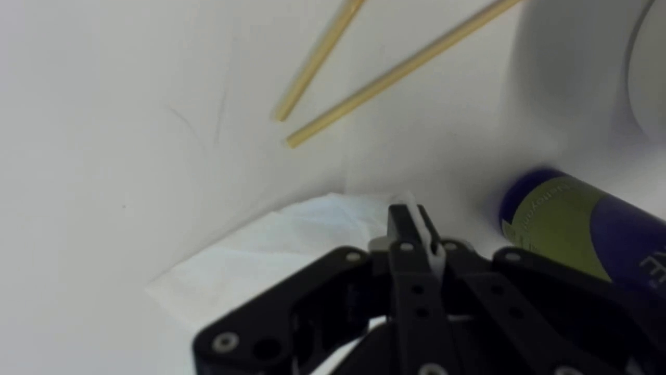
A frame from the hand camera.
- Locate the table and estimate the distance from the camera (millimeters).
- column 104, row 130, 173 millimeters
